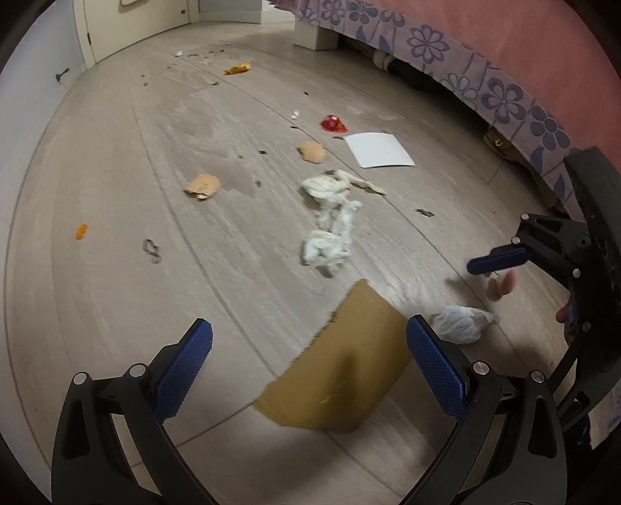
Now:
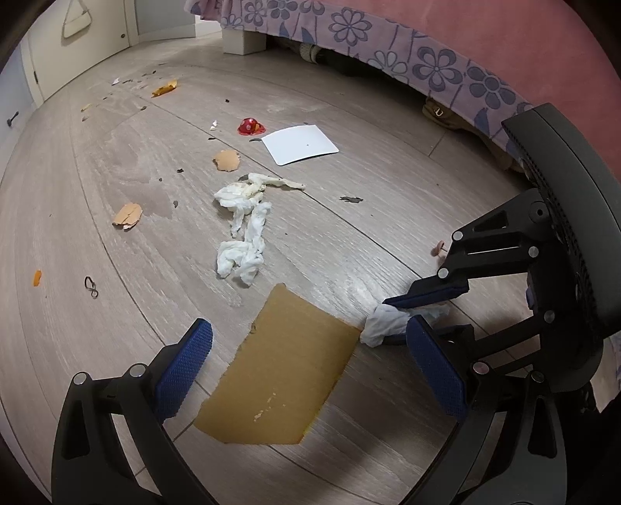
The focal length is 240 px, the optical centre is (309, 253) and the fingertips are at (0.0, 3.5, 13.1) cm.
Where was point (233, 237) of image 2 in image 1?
[319, 227]
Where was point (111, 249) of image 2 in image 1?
[180, 216]
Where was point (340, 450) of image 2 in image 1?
[387, 442]
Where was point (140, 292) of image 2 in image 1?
[212, 265]
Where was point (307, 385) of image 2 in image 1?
[374, 376]
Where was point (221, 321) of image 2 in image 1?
[300, 306]
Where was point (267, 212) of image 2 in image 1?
[356, 210]
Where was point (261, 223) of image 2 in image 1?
[350, 220]
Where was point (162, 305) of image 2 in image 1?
[237, 281]
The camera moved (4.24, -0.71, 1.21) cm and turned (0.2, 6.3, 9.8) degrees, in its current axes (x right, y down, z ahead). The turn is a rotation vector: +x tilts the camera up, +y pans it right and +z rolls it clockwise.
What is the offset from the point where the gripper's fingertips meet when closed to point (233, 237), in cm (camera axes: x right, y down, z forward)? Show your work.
Same point in image 1: (319, 227)
Lens distortion: small
Corrected for the turn = (319, 227) rotated by (-0.2, -6.3, -9.8) degrees = (288, 229)
Disparity in x = 288 − 233 = 55 px
Pixels from centre = 288 − 309 = -21 px
Depth = (focal length × move right − pixels from centre × move ahead) / disparity = (240 × 4.24 − (-21) × 1.21) / 55 = (1017.6 − (-25.41)) / 55 = 1043.01 / 55 = 19.0 cm
Right of the camera ≈ -6.3 cm
Down from the camera ≈ -1.3 cm
From the fingertips = (right, down, depth) − fingertips = (-6.3, -1.3, 19.0) − (0.0, 3.5, 13.1) = (-6.3, -4.8, 5.9) cm
Is that point where the fingertips would close? no
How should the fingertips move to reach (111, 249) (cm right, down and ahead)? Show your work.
Same point in image 1: (180, 216)
Lens distortion: too large to triangulate
Depth ≈ 16.3 cm
Right of the camera ≈ -18.0 cm
Down from the camera ≈ -0.3 cm
From the fingertips = (right, down, depth) − fingertips = (-18.0, -0.3, 16.3) − (0.0, 3.5, 13.1) = (-18.0, -3.8, 3.2) cm
Is that point where the fingertips would close? no
